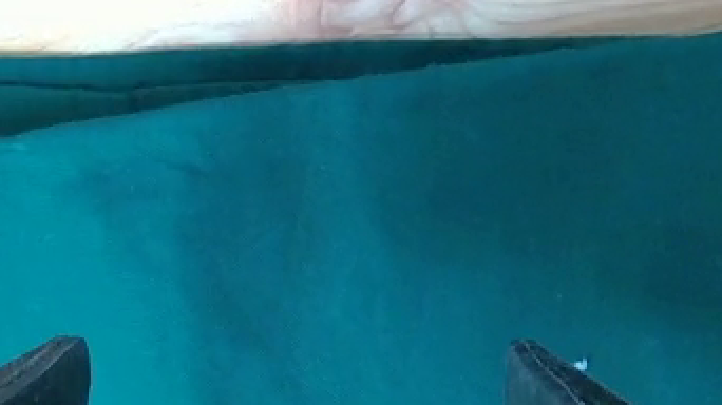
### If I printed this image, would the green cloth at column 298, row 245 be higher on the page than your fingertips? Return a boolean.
True.

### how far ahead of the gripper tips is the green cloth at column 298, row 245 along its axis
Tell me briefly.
About 0.054 m along the axis.

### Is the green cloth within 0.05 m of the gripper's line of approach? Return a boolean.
True

